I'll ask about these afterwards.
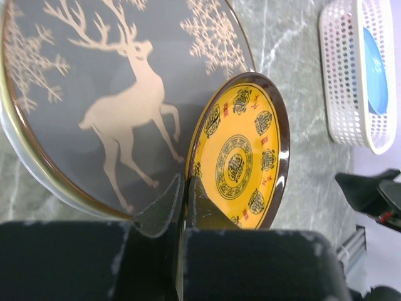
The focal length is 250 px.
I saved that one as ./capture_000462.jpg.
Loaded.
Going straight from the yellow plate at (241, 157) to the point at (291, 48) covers 12.8 inches.
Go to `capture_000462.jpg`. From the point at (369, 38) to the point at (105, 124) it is 25.7 inches.
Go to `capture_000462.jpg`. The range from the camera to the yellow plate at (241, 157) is 8.7 inches.
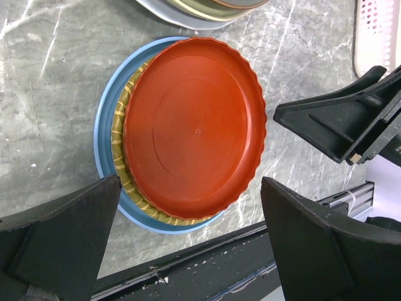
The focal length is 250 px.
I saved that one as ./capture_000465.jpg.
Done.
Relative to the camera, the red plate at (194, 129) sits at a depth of 9.8 inches.
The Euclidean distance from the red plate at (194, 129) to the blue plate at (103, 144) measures 3.5 inches.
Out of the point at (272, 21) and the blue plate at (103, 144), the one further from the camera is the point at (272, 21).
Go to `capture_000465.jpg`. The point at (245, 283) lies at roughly 14.7 inches from the camera.
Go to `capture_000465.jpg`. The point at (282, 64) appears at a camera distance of 14.8 inches.
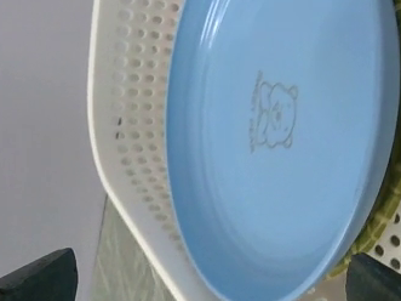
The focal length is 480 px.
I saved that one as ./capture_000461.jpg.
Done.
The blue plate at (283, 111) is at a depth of 9.6 inches.
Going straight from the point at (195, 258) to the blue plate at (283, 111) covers 4.0 inches.
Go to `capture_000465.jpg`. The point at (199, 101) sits 9.7 inches from the camera.
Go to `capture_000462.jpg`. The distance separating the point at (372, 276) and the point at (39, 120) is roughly 36.6 inches.
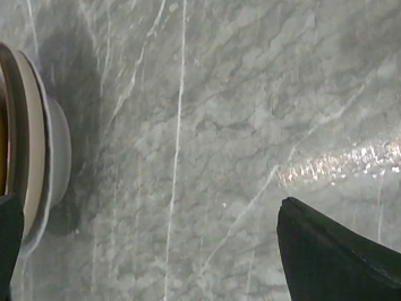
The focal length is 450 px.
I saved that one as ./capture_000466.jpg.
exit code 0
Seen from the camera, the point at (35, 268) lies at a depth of 19.7 inches.
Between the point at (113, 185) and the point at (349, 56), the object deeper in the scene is the point at (113, 185).
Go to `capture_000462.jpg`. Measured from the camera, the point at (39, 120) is 5.1 inches away.
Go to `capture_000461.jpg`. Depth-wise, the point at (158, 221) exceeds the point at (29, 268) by 7.9 inches.
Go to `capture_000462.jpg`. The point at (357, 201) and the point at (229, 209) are 12.4 inches apart.
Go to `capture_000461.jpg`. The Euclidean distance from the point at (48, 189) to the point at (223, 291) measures 16.2 inches.
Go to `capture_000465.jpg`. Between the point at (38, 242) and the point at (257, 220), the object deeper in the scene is the point at (257, 220).
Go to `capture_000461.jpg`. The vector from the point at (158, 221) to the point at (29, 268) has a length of 8.0 inches.
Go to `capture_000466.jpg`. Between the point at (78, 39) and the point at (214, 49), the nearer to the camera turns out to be the point at (214, 49).
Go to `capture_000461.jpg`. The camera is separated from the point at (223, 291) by 9.6 inches.
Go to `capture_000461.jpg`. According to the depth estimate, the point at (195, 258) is 11.0 inches from the camera.
